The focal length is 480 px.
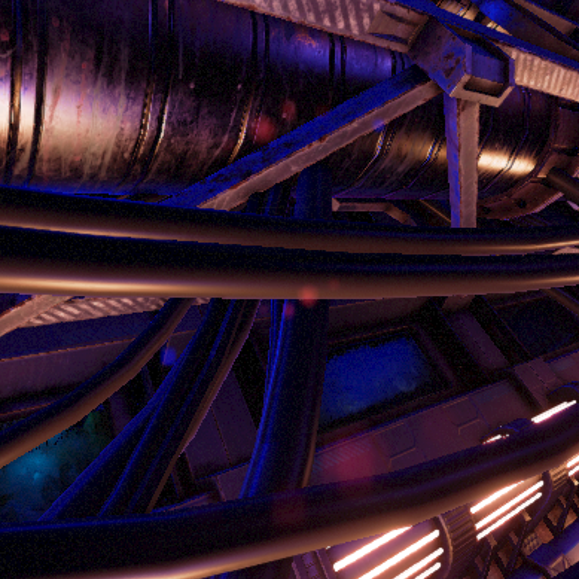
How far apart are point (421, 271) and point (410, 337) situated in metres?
7.08

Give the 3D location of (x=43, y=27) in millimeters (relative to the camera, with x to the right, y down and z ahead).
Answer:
(-902, -965, 1630)

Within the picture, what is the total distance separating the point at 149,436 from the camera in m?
1.31

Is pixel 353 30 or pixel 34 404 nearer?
pixel 353 30

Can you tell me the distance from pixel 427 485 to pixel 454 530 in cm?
396

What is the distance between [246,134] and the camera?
2308 millimetres

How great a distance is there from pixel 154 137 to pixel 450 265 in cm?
140

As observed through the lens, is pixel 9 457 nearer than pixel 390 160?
Yes

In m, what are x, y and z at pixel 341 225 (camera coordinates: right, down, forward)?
(0.19, -0.24, 1.68)

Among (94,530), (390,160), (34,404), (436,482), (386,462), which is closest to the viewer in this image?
(94,530)

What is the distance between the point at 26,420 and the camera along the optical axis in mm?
2052

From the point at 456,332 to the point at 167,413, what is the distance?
7.21 m

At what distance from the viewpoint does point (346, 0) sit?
5.76ft

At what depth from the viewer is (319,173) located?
2.66 meters

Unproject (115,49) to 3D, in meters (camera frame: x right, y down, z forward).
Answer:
(-0.70, -0.96, 1.78)

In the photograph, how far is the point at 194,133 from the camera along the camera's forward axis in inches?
84.9

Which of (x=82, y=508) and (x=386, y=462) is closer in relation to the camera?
(x=82, y=508)

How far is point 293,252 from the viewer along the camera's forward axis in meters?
1.20

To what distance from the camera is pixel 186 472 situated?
5163 millimetres

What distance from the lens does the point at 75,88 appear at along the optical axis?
178 cm

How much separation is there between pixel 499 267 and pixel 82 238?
130 cm

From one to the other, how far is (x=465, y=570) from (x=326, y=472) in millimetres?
1869

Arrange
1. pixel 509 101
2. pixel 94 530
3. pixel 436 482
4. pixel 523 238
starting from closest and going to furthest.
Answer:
pixel 94 530, pixel 436 482, pixel 523 238, pixel 509 101
